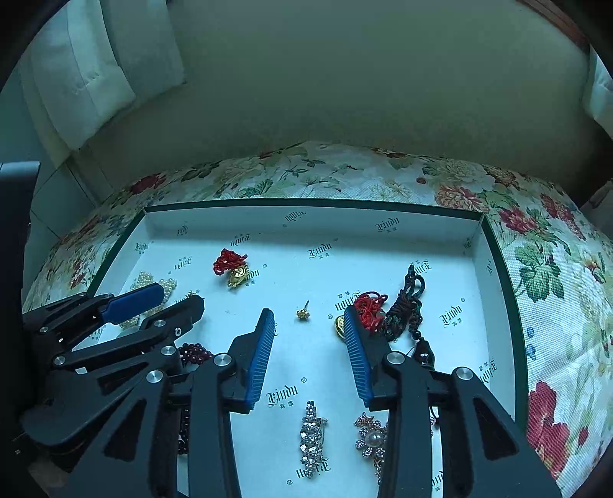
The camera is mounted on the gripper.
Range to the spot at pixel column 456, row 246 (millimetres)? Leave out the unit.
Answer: 161
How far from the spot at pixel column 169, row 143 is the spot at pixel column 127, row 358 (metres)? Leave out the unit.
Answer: 0.440
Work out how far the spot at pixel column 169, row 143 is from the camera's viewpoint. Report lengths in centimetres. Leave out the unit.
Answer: 36.4
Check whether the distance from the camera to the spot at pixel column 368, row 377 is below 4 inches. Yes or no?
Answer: yes
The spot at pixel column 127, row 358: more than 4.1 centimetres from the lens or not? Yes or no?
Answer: yes
